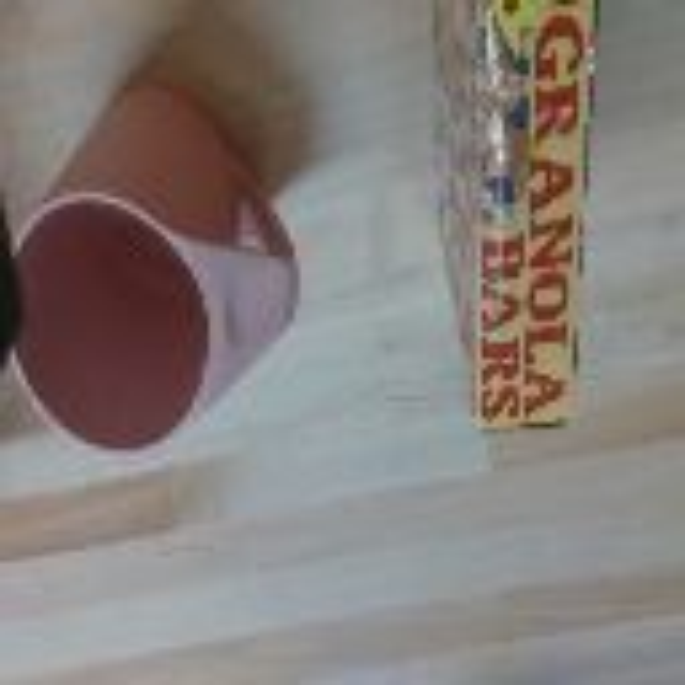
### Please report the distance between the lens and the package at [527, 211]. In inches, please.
8 inches

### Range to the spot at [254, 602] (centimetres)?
43 centimetres

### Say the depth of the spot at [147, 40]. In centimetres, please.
31 centimetres

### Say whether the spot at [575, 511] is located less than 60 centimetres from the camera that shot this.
yes

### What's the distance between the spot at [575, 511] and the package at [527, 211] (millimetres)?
238 millimetres

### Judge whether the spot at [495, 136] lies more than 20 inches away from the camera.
no

